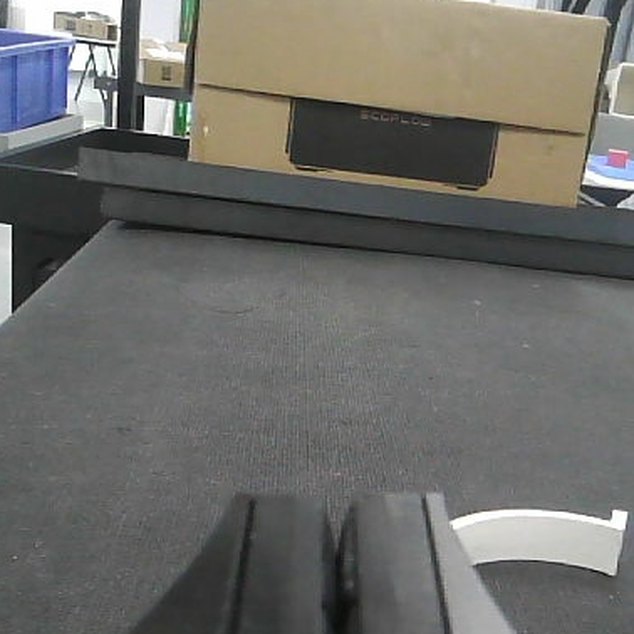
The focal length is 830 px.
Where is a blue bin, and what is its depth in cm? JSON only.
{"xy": [2, 72], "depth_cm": 147.6}
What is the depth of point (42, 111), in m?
1.662
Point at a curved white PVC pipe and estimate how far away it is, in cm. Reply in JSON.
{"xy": [547, 535], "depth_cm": 40.8}
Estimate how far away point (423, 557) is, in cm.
9.5
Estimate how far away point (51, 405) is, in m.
0.511
